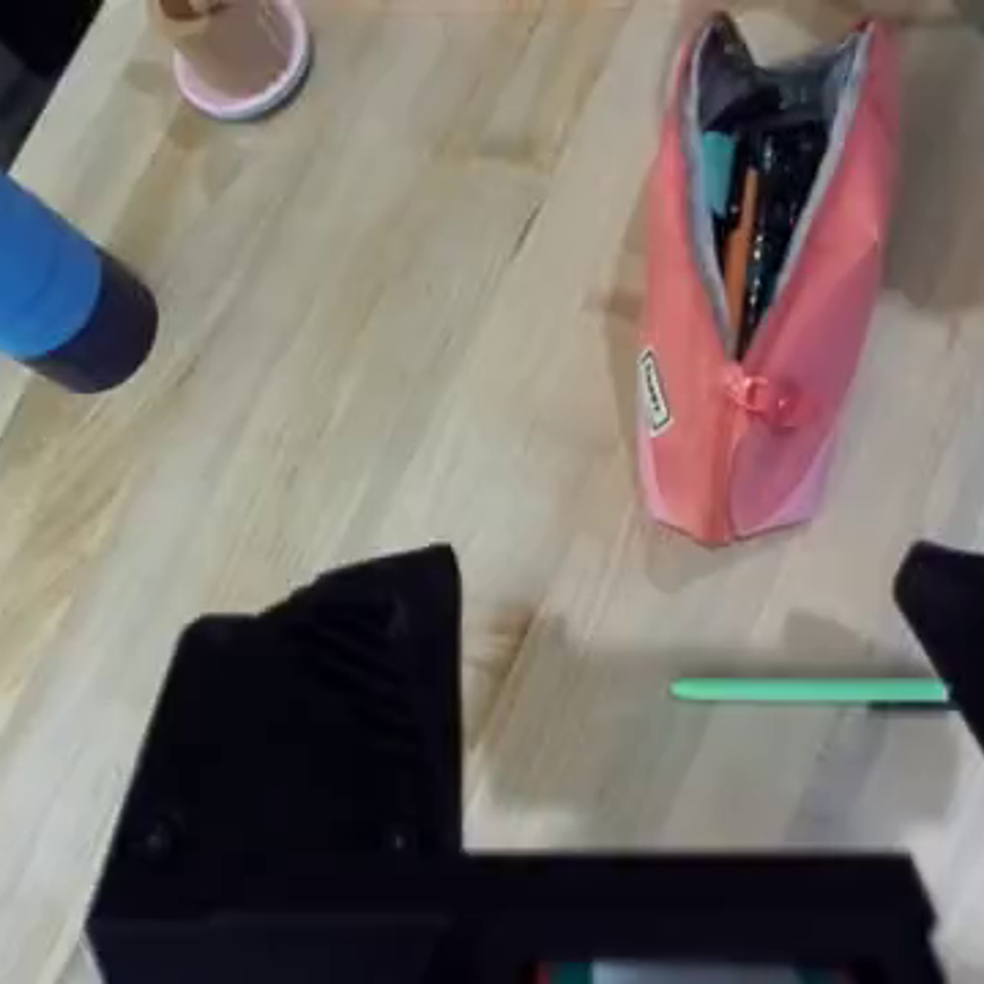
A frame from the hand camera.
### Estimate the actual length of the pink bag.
approximately 0.221 m

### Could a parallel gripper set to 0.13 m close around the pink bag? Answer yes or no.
yes

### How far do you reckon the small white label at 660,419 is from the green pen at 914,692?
approximately 0.158 m

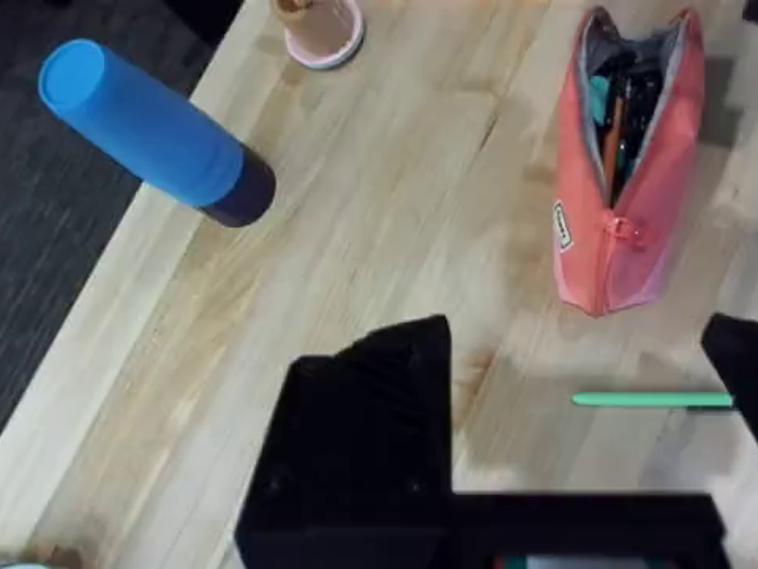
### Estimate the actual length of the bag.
approximately 0.219 m

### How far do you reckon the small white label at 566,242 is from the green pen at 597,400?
approximately 0.124 m

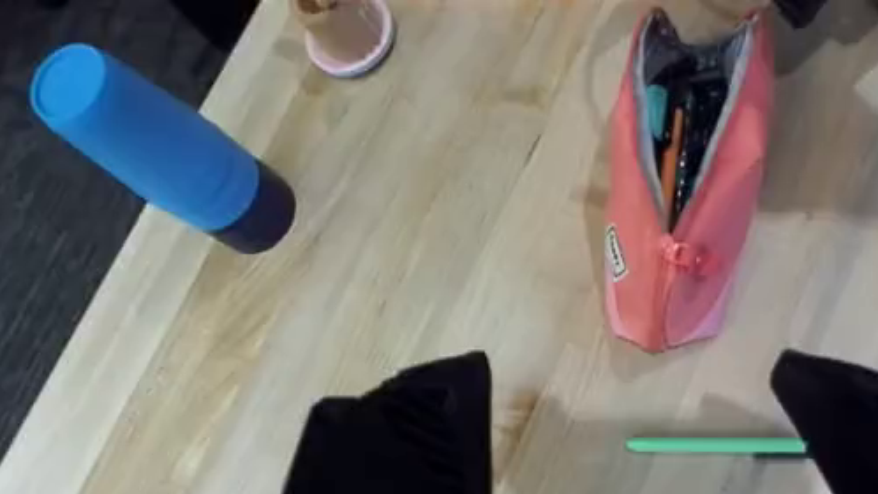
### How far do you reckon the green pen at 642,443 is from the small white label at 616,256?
approximately 0.130 m

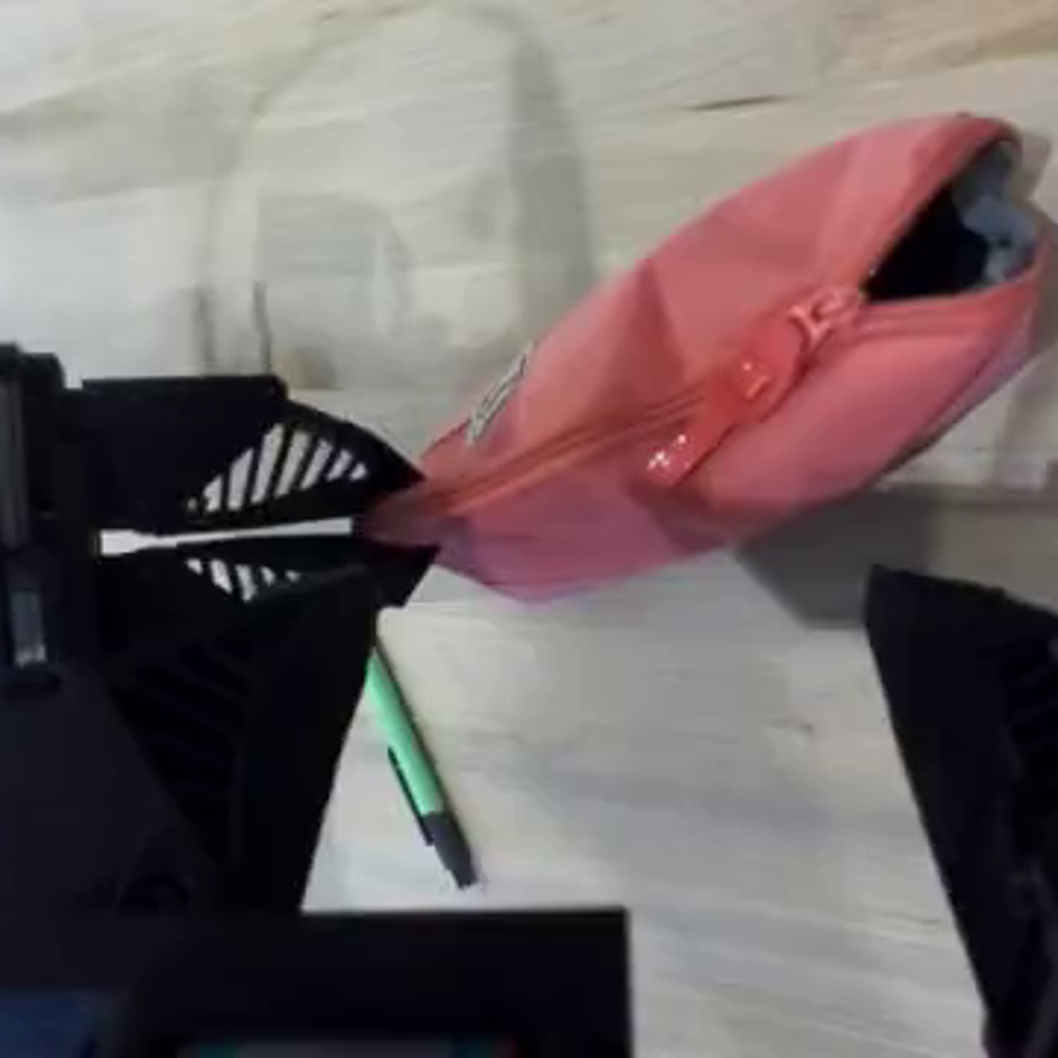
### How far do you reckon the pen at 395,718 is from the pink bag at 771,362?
approximately 0.243 m

